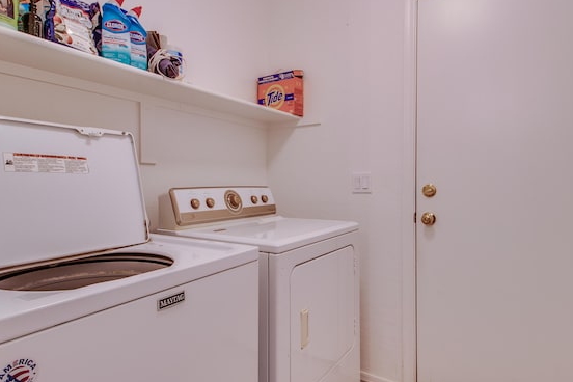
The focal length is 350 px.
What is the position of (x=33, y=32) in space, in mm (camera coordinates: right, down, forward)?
(-824, -515, 1123)

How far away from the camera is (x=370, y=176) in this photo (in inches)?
79.8

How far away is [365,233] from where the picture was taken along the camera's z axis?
205cm

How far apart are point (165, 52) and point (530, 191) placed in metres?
1.75

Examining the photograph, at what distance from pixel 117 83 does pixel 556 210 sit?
2011mm

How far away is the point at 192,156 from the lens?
6.27 feet

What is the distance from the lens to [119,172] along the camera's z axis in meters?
1.31

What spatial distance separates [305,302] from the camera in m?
1.34

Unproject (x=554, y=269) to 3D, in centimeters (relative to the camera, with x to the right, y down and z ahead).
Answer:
(120, 35, 157)

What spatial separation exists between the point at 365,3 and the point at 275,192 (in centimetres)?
128

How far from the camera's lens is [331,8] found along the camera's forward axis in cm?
218

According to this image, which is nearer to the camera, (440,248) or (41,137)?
(41,137)

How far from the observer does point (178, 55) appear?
5.08 feet

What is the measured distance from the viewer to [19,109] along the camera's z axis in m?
1.24

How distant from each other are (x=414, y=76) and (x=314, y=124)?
0.65 meters

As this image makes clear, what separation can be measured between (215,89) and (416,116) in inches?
45.4

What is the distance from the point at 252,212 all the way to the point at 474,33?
1455mm

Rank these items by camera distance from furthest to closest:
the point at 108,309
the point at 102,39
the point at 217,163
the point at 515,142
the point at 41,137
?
the point at 217,163 → the point at 515,142 → the point at 102,39 → the point at 41,137 → the point at 108,309

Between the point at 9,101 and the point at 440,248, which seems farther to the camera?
the point at 440,248

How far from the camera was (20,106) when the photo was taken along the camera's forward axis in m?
1.25

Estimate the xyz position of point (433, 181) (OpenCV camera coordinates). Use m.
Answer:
(0.78, -0.05, 1.85)

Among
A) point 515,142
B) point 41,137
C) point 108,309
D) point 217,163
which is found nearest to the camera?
point 108,309

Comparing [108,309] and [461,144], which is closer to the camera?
[108,309]
